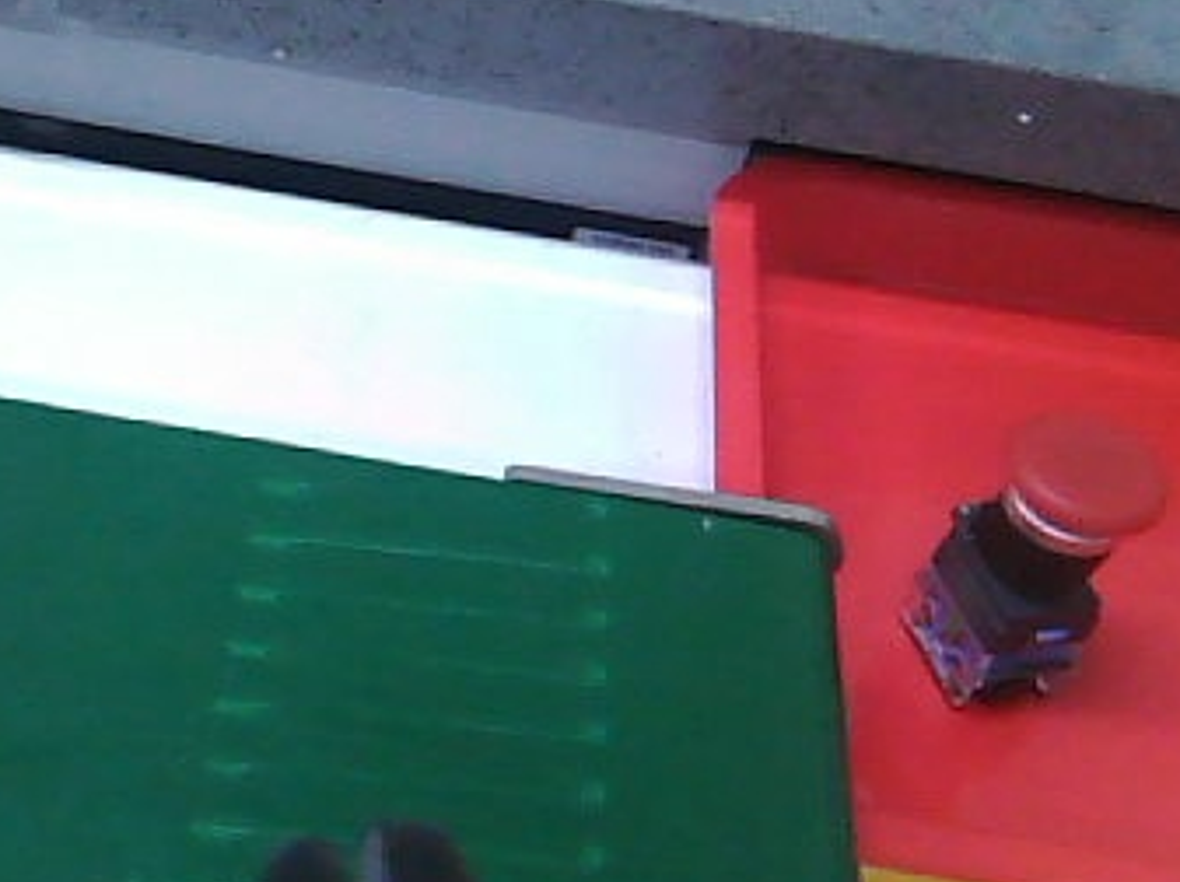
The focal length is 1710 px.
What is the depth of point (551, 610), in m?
0.362
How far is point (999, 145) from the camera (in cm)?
49.3
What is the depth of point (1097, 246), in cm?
51.9
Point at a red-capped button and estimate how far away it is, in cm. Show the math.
Location: (1090, 484)
Edge pixels: (1010, 481), (1164, 481)
Size in the image = 1164 - 1010 = 154 px
True size ~ 3.4 cm
Depth = focal length * true size / size in the image = 1710 * 3.4 / 154 = 37.8 cm
